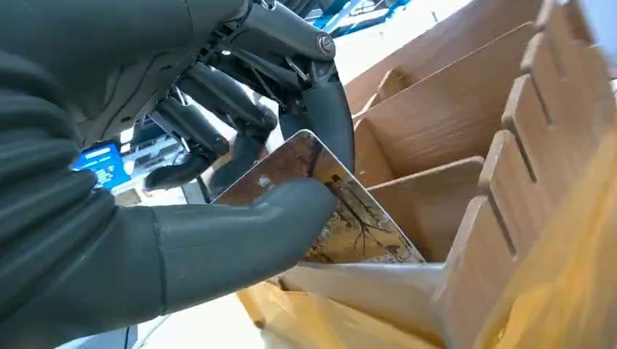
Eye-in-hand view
1. Would you say the wooden box at column 452, row 146 lies more than 0.3 m from where the camera is?
no
2. Out of point column 495, row 74 and point column 481, row 37, which one is the farther away?
point column 481, row 37
3. What distance separates point column 442, row 134 from the camera? Measure in m.
0.179 m
4. From where this photo was taken, how far away is point column 454, row 89? Measure in m.
0.163 m
5. Tell me the distance between point column 495, row 74 and the wooden box at column 452, row 146. Measure in m.
0.045 m
